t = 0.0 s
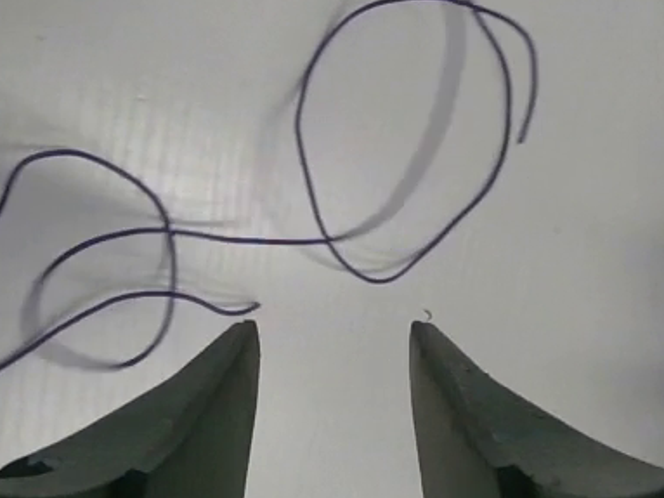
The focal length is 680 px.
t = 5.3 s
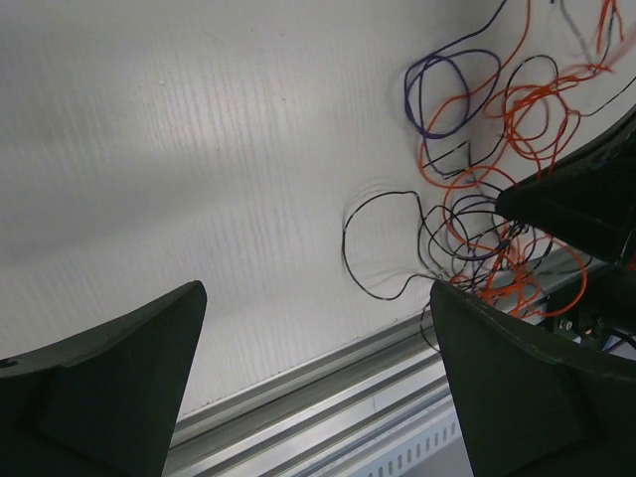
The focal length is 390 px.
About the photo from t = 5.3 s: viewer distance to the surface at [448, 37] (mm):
253
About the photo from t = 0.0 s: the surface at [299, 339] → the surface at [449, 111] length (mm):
114
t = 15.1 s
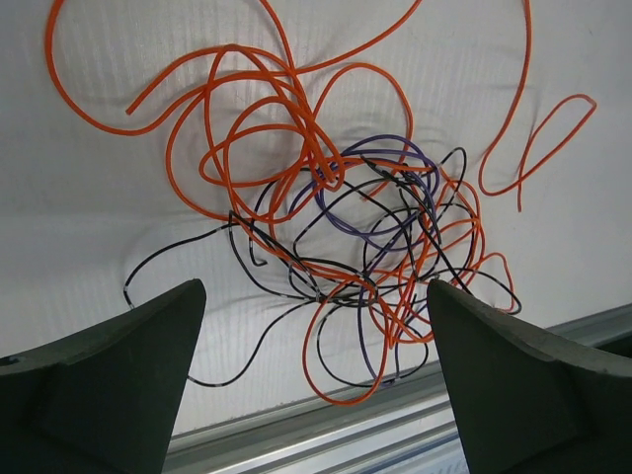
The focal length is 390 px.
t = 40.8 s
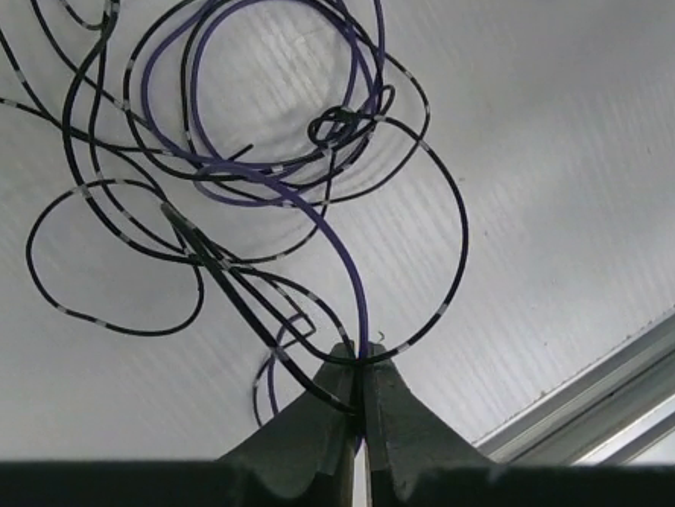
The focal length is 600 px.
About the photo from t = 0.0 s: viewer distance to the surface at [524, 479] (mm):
64
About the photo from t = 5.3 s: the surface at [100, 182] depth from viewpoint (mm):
191
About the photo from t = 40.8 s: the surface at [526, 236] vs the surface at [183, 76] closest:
surface at [183, 76]
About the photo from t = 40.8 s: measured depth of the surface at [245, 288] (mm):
203
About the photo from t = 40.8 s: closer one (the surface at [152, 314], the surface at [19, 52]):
surface at [19, 52]
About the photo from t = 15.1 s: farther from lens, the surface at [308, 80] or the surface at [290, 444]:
surface at [290, 444]
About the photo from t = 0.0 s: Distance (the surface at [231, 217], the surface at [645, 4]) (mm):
235
